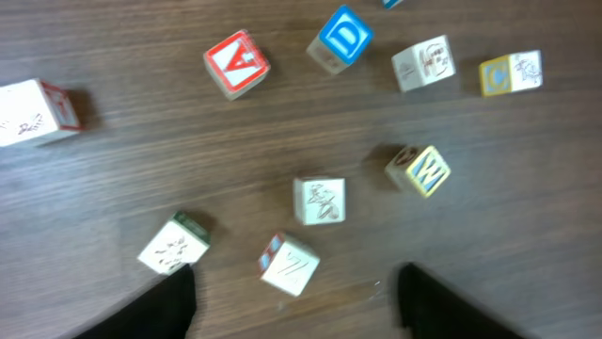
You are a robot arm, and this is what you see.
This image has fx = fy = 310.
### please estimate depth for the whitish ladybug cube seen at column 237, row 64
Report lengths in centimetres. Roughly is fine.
About 19 centimetres.

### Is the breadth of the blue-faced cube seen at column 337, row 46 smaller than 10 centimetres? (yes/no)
Yes.

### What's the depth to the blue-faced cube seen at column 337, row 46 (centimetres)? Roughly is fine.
About 20 centimetres.

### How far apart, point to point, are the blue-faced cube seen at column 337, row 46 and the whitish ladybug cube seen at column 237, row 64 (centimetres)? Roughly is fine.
About 7 centimetres.

